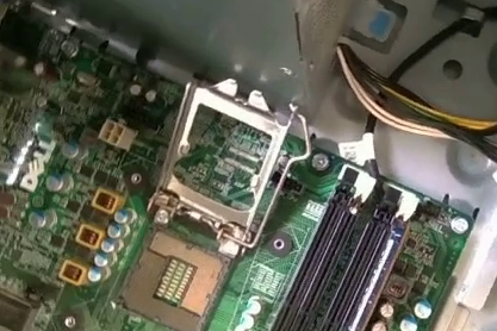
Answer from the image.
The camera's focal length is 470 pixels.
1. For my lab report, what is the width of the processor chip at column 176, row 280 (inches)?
1.6 in wide.
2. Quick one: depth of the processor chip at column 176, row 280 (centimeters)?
I'd estimate 22.2 cm.
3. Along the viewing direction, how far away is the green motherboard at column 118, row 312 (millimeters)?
Approximately 222 mm.
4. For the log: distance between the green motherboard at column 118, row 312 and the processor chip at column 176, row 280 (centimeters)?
Looks like 3.2 cm.
